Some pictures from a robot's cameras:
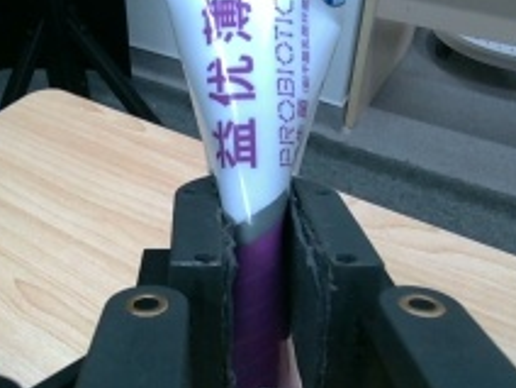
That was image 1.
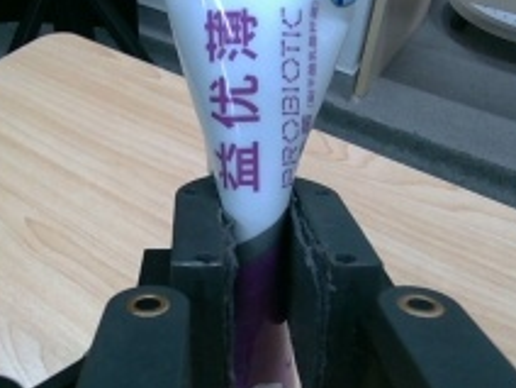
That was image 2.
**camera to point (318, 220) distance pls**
0.089 metres

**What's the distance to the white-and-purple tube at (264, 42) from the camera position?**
0.079 metres

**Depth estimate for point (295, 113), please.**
0.085 metres

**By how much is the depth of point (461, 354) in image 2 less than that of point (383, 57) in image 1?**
1.465 metres

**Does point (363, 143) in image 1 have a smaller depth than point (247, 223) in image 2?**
no

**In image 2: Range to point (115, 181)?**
0.342 metres

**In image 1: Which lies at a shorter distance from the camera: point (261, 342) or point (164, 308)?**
point (164, 308)

